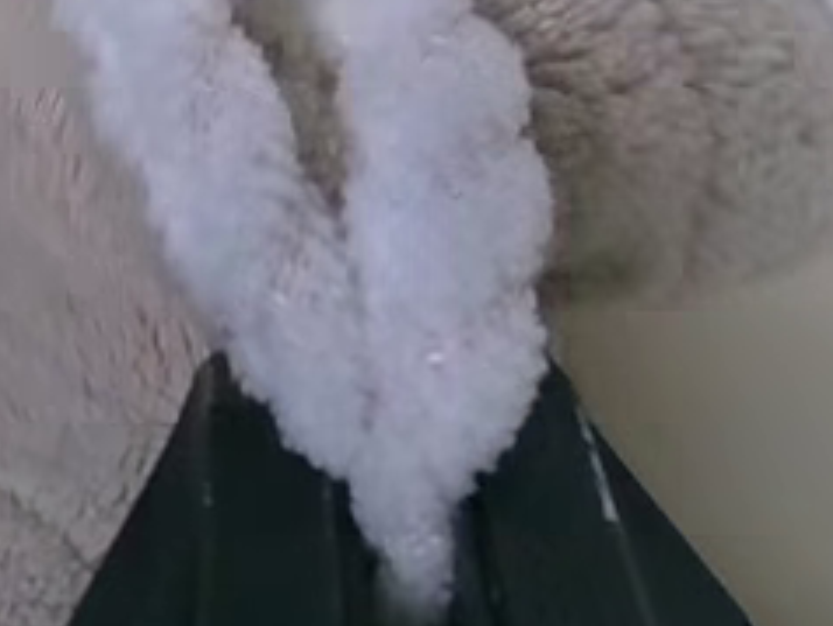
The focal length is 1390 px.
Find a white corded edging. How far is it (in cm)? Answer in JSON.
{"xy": [379, 323], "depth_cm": 7.2}
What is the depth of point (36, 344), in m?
0.11
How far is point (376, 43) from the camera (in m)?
0.09
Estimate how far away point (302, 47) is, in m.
0.09
